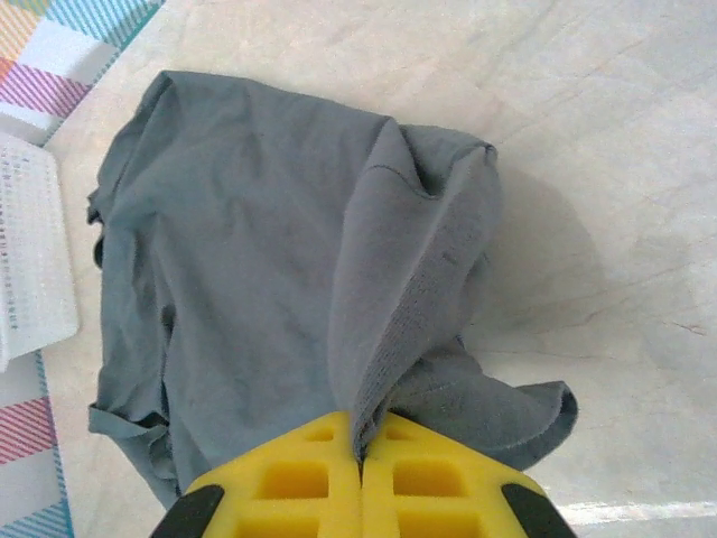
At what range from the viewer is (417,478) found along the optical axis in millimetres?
72

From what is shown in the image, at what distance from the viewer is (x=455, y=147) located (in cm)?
27.4

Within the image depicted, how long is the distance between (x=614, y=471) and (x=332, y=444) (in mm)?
263

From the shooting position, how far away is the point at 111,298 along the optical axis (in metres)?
0.529

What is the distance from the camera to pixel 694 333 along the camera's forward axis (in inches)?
9.46

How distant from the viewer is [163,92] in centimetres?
47.1

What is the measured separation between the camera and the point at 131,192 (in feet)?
1.572

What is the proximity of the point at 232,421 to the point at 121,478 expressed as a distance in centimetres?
31.0

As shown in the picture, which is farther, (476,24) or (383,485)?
(476,24)

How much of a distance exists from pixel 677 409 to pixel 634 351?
3.7 centimetres

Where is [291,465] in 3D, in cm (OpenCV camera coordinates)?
(-1.0, 3.2, 7.1)

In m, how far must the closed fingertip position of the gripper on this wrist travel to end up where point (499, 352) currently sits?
0.230

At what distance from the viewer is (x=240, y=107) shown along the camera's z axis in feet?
1.363

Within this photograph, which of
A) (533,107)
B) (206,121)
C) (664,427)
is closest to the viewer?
(664,427)

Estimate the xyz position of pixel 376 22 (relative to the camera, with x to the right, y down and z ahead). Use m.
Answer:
(0.019, -0.195, 0.345)

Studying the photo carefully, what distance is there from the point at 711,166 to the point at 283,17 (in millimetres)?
351

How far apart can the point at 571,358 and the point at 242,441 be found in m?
0.280

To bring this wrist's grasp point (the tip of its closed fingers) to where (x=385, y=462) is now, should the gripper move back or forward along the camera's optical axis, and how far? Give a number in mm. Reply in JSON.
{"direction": "back", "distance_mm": 23}

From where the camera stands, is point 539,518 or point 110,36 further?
point 110,36

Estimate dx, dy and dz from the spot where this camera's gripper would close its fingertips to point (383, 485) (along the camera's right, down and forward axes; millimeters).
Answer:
(3, -3, -29)

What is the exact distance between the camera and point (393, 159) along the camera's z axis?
271mm

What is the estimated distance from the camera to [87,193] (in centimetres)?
61.0

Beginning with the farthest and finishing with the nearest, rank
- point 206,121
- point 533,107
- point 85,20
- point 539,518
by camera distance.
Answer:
1. point 85,20
2. point 206,121
3. point 533,107
4. point 539,518

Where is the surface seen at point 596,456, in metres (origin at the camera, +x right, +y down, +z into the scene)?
(0.150, 0.115, 0.268)

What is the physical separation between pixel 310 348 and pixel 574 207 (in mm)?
222

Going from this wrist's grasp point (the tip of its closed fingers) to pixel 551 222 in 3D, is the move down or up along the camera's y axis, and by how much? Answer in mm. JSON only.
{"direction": "up", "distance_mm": 66}
